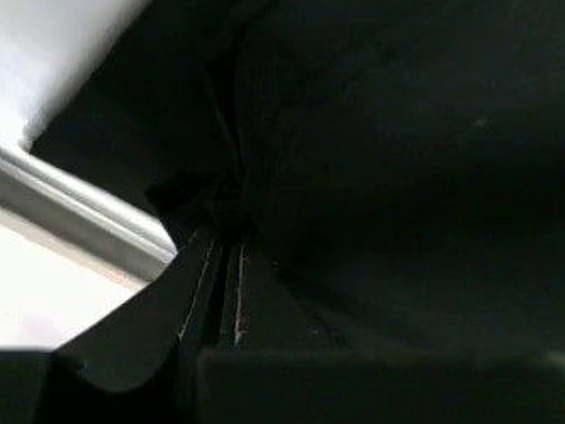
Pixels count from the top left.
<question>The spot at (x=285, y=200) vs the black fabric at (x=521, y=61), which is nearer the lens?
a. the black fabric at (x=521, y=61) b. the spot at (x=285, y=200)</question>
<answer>a. the black fabric at (x=521, y=61)</answer>
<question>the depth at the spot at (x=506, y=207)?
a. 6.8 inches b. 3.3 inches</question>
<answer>a. 6.8 inches</answer>
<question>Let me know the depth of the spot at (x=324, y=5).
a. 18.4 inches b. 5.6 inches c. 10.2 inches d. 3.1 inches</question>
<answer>b. 5.6 inches</answer>
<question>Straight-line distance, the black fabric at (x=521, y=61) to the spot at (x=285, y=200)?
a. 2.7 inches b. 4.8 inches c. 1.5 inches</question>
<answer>a. 2.7 inches</answer>
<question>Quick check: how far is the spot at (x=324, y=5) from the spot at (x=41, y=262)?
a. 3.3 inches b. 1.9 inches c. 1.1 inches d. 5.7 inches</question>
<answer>d. 5.7 inches</answer>
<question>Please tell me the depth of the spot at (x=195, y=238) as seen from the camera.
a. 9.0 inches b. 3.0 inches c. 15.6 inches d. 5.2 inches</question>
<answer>d. 5.2 inches</answer>
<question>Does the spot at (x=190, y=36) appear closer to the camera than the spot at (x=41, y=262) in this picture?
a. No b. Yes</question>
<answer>b. Yes</answer>
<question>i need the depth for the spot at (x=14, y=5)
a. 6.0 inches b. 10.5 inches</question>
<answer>a. 6.0 inches</answer>
